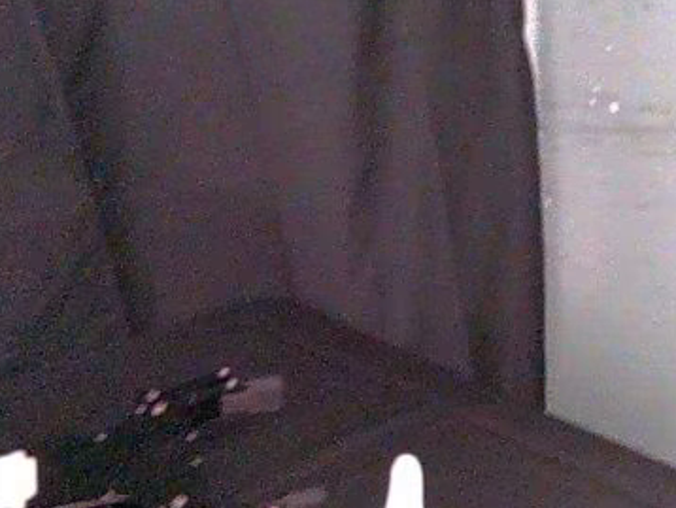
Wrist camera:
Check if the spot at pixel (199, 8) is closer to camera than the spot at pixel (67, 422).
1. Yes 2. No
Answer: 2.
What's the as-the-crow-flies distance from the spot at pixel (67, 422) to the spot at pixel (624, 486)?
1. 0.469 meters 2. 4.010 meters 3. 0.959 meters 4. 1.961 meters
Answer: 1.
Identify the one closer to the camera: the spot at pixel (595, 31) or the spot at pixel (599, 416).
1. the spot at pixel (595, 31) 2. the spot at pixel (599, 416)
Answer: 1.
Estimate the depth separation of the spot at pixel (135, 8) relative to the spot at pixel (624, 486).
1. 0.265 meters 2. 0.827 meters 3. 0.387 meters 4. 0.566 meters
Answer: 1.
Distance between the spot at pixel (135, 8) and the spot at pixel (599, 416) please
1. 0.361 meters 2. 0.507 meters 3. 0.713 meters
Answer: 3.
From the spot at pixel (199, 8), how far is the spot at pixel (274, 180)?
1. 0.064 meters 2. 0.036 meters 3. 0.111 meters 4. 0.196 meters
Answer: 4.
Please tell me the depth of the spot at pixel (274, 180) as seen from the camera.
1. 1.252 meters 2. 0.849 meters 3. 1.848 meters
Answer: 2.
